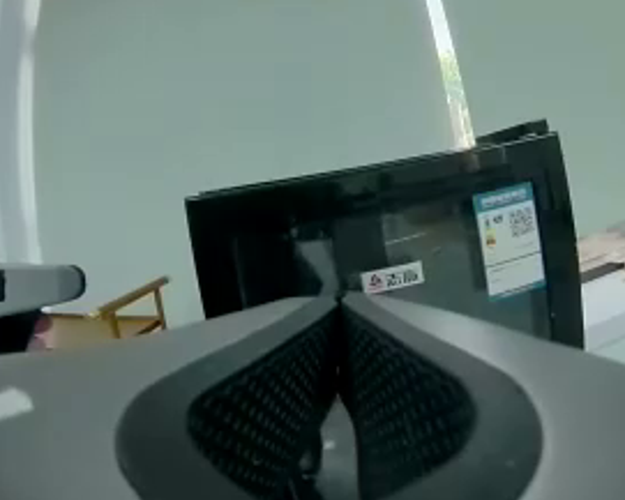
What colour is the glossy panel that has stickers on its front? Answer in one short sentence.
The glossy panel is black.

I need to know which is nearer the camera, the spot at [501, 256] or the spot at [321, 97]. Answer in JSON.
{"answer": "spot at [501, 256]"}

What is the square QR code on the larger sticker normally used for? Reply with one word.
Scanning

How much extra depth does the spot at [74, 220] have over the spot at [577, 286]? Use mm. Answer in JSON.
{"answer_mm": 1005}

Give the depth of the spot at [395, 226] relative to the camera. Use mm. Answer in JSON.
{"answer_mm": 327}

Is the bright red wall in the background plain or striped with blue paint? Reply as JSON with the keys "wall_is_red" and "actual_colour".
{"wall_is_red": false, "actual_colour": "pale grey-green"}

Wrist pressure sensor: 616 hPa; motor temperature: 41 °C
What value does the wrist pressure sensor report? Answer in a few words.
616 hPa

